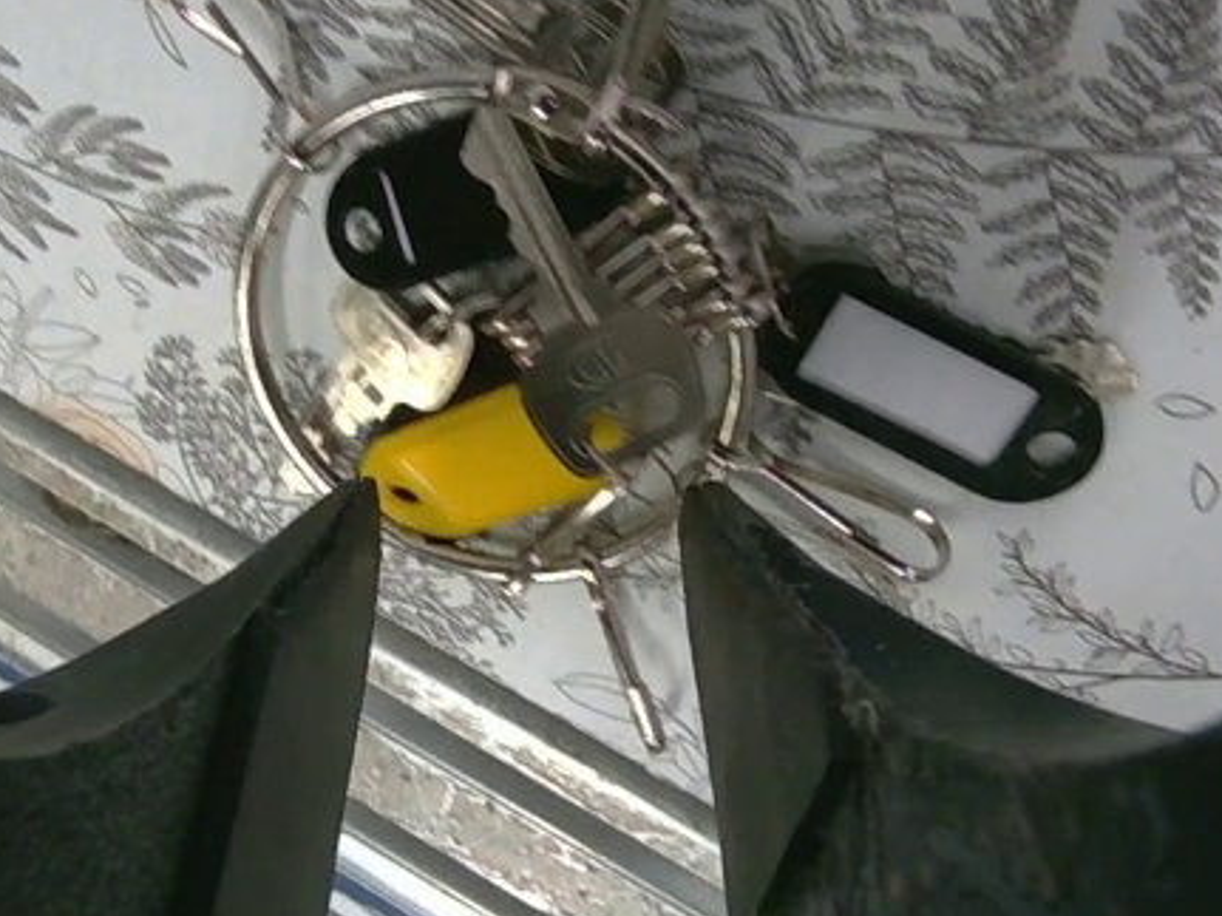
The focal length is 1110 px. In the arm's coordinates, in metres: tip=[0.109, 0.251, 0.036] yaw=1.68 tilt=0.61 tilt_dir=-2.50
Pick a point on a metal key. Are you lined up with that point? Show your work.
Metal key: at (392, 364)
Spot straight below the gripper: (560, 473)
Gap right in the picture ≈ -0.034 m
Gap up in the picture ≈ 0.008 m
Picture right, in the arm's axes = (cos(yaw), sin(yaw)) = (cos(1.68), sin(1.68)) = (-0.109, 0.994)
Picture up, in the arm's axes = (-sin(yaw), cos(yaw)) = (-0.994, -0.109)
Move = gap right · picture right + gap up · picture up = -0.034 · (-0.109, 0.994) + 0.008 · (-0.994, -0.109) = (-0.004, -0.035) m
Target = tip + move = (0.109, 0.251) + (-0.004, -0.035) = (0.105, 0.216) m
Length of the move = √((-0.004)² + (-0.035)²) = 0.035 m
Lined up (within 0.02 m)? 0.035 ≥ 0.02, so no
